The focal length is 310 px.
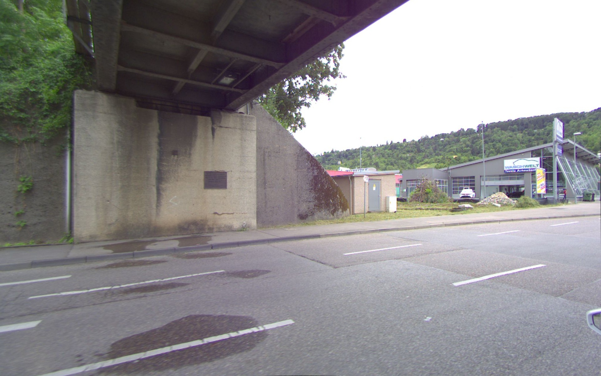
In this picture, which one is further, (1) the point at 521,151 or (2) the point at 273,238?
(1) the point at 521,151

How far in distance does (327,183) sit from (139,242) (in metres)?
8.81

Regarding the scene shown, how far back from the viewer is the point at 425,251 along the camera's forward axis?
7574mm

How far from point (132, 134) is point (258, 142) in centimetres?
490

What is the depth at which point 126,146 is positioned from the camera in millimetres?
9760

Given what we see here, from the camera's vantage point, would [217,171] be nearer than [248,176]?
Yes

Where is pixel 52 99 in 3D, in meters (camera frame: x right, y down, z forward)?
(-7.70, -2.69, 9.49)

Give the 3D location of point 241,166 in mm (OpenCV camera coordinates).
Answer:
(-2368, -863, 11835)

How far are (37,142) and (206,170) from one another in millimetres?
4909

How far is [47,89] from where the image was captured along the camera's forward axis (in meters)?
8.71

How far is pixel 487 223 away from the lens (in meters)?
14.2

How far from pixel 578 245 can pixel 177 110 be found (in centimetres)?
1261

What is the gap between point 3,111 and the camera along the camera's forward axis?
886cm

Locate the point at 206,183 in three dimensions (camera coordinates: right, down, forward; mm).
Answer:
(-3485, -232, 11145)

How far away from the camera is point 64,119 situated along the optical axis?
954cm

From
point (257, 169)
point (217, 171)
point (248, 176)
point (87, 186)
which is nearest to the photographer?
point (87, 186)

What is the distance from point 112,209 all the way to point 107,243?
0.99 m

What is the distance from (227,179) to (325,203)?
5.45 metres

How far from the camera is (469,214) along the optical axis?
16.7 metres

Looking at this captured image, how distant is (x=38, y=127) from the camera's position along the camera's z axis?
9222 mm

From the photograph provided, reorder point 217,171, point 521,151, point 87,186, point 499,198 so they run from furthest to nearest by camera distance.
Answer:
point 521,151 > point 499,198 > point 217,171 > point 87,186

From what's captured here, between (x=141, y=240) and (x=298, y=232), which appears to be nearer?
(x=141, y=240)

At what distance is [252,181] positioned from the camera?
12128 millimetres
